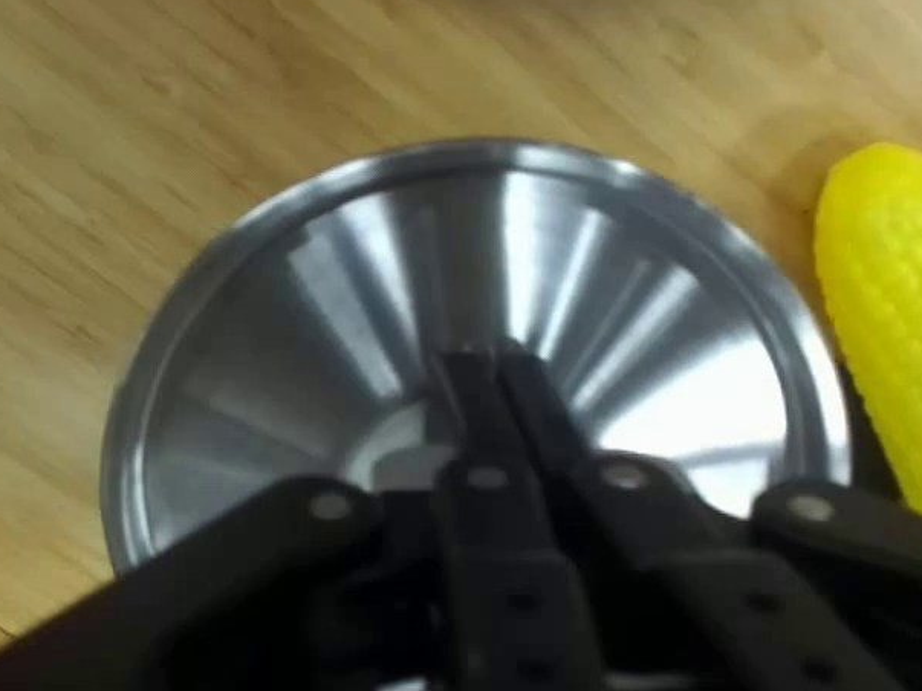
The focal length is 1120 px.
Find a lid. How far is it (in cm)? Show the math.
Pixel: (476, 240)
Edges: (131, 368), (805, 310)
Size in pixels = √((805 - 131)² + (368 - 310)²) = 676 px
True size ≈ 10.6 cm
Distance from the camera = focal length × true size / size in pixels = 1120 × 10.6 / 676 = 17.6 cm
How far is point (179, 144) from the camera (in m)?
0.269
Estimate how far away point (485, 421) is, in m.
0.144
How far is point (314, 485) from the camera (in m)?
0.122
